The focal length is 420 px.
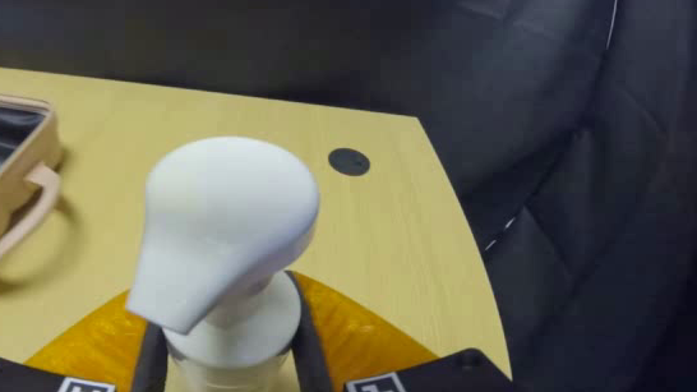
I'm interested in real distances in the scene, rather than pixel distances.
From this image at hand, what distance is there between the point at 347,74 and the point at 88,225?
0.477m

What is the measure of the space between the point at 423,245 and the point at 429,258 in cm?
2.0

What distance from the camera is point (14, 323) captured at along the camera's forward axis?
10.30 inches

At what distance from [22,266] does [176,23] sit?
47.5 centimetres

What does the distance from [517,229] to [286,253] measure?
1.031 metres

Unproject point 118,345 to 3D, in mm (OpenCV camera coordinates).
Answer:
(-58, 49, 95)

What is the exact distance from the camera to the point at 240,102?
2.050ft

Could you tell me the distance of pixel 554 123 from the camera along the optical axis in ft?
2.601

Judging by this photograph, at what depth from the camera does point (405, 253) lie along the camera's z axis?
0.452 metres

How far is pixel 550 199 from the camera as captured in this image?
0.907 m

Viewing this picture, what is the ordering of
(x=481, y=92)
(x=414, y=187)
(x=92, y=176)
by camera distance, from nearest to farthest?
(x=92, y=176), (x=414, y=187), (x=481, y=92)

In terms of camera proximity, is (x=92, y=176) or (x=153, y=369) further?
(x=92, y=176)

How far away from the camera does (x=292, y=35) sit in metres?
0.602

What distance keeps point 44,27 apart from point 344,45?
1.738 ft

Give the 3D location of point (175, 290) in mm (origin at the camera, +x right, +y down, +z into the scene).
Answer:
(-33, 22, 77)

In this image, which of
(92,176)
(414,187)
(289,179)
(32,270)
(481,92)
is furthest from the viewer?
(481,92)

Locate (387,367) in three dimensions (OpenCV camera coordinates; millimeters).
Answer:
(13, 49, 100)

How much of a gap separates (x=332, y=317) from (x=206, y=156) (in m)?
0.070

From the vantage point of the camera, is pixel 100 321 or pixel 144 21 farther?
pixel 144 21

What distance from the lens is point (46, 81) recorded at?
1.857 ft

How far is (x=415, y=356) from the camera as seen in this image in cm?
10.6

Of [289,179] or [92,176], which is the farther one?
[92,176]

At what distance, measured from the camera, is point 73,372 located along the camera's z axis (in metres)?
0.078
